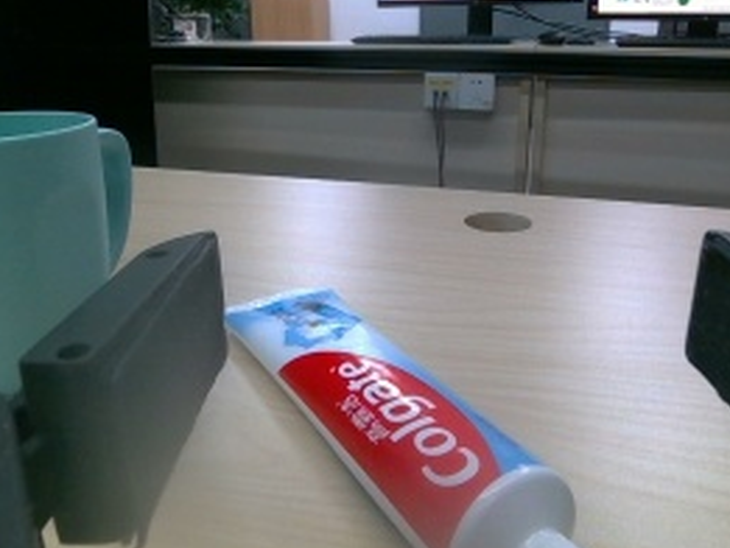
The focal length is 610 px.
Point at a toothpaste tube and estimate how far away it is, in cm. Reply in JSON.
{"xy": [476, 501], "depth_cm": 13.6}
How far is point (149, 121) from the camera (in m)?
1.58
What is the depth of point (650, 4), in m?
1.54
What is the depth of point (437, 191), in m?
0.52
